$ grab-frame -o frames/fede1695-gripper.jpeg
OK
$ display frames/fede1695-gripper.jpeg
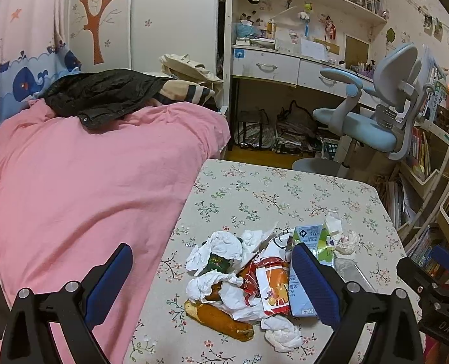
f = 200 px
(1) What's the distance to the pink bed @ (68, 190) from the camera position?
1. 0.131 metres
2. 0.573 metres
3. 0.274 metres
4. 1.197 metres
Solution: 3
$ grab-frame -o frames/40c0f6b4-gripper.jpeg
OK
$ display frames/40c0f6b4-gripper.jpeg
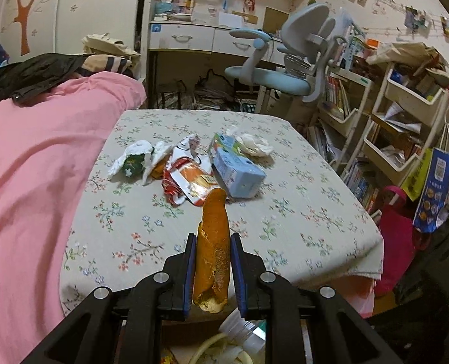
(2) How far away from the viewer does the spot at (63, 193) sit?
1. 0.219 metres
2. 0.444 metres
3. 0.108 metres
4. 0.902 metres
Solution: 1
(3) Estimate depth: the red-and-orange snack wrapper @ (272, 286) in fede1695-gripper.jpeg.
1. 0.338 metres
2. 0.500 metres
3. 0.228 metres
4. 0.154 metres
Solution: 3
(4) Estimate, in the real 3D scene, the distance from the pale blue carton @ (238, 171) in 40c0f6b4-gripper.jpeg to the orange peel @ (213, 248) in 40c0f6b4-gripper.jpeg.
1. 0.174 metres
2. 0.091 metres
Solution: 1
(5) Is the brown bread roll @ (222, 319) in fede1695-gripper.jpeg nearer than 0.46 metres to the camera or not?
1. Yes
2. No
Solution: 1
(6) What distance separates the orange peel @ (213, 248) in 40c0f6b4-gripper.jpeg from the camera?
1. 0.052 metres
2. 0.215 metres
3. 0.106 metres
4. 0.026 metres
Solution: 3
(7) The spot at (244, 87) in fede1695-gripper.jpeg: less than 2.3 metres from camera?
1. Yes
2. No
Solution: 1
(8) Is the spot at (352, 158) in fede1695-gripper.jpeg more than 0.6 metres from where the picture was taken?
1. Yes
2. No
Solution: 1
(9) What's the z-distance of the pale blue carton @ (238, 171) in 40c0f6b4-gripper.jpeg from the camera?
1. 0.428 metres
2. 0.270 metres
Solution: 2
